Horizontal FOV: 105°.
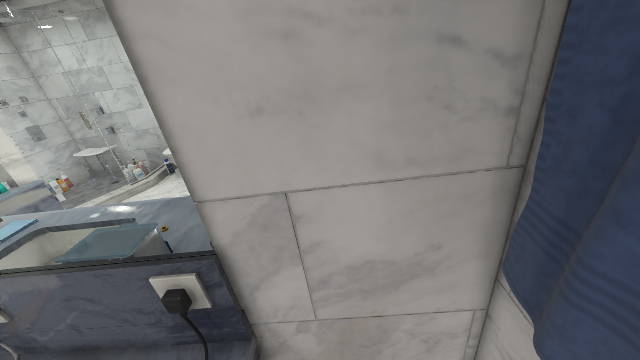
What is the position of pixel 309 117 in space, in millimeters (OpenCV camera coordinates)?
(-13, -79, 313)

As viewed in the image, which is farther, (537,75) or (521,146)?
(521,146)

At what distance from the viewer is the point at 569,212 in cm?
18.3

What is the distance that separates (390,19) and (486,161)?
0.722 feet

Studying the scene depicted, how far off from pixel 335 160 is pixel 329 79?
104 mm

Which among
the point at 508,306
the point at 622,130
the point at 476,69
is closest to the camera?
the point at 622,130

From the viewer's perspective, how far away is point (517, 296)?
0.240 m

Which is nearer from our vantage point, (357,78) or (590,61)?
(590,61)

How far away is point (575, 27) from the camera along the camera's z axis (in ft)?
0.519

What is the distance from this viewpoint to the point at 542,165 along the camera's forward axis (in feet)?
0.654

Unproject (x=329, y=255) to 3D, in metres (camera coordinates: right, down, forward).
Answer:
(0.016, 0.128, 0.422)

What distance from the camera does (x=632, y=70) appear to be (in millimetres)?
139

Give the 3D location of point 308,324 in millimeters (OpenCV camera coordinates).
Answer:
(-24, 298, 514)

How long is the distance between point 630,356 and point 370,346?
0.486 metres

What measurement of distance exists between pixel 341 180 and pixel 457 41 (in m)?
0.210

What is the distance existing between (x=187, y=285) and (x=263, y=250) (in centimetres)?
14.3

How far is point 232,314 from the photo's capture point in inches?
18.62

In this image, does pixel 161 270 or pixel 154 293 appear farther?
pixel 154 293

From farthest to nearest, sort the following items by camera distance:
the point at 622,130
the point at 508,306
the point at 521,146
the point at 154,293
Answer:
the point at 154,293 → the point at 508,306 → the point at 521,146 → the point at 622,130

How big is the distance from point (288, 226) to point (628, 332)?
1.114 ft

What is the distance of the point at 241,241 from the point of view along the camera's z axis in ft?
1.354

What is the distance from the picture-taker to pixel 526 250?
0.746ft

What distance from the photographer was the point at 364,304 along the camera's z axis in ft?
1.575
